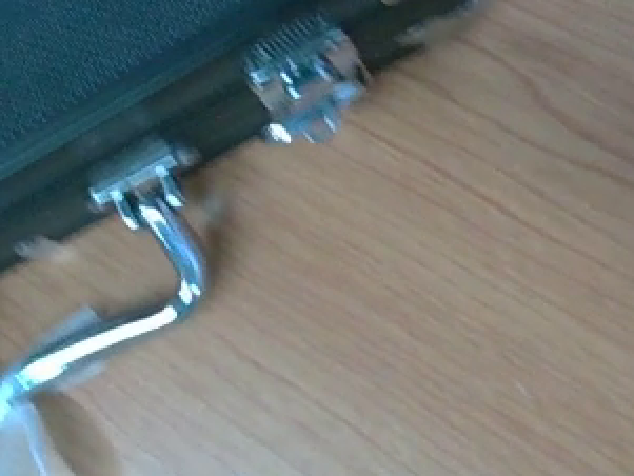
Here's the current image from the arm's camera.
Estimate, in the real 3D scene, the distance from the point at column 418, row 116 to the point at column 350, row 3. (Unit: millimetres)
The 3D distance between the point at column 418, row 116 and the point at column 350, row 3 comes to 53 millimetres.
Estimate, in the real 3D scene, the distance from the point at column 41, row 443 to the point at column 232, row 209. (Unit: millimetres)
The 3D distance between the point at column 41, row 443 and the point at column 232, row 209 comes to 91 millimetres.
Estimate, in the real 3D scene, the distance from the point at column 173, row 87 to the point at column 489, row 378. (Unit: millimetres)
The 3D distance between the point at column 173, row 87 and the point at column 489, row 378 comes to 111 millimetres.
distance from camera to the point at column 418, row 116? (Unit: millimetres)
In camera coordinates, the point at column 418, row 116 has a depth of 235 millimetres.
How far into the scene is the point at column 489, row 378, counting from the camera? (Unit: millimetres)
Looking through the camera, the point at column 489, row 378 is about 221 millimetres away.
the depth at the point at column 173, row 87? (Unit: millimetres)
The point at column 173, row 87 is at a depth of 193 millimetres.
Along the viewing direction, how far away is the point at column 41, row 443? (Unit: millimetres)
The camera is separated from the point at column 41, row 443 by 243 millimetres.
How far off is the point at column 350, row 3 from whoever took this picture? (Unit: millimetres)
From the look of it, the point at column 350, row 3 is 191 millimetres from the camera.
